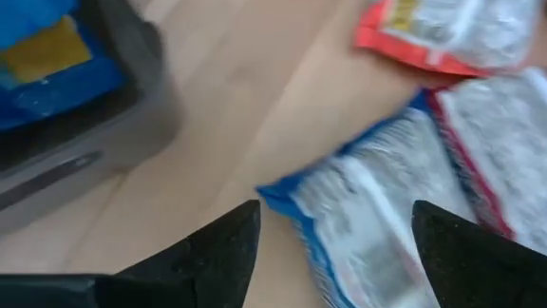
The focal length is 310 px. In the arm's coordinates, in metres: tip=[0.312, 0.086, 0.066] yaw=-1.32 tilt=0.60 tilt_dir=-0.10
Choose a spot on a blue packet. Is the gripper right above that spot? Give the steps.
Blue packet: at (347, 198)
Where the gripper would land: (305, 215)
Error right in the picture ≈ 0.021 m
Error up in the picture ≈ 0.009 m
Picture right, in the arm's axes = (cos(yaw), sin(yaw)) = (cos(-1.32), sin(-1.32)) = (0.248, -0.969)
Picture up, in the arm's axes = (-sin(yaw), cos(yaw)) = (0.969, 0.248)
Move = error right × picture right + error up × picture up = 0.021 × (0.248, -0.969) + 0.009 × (0.969, 0.248) = (0.014, -0.018) m
Goal = tip + move = (0.312, 0.086) + (0.014, -0.018) = (0.326, 0.068) m
Distance to move = √(0.014² + (-0.018)²) = 0.023 m
Lined up (within 0.02 m)? 0.023 ≥ 0.02, so no
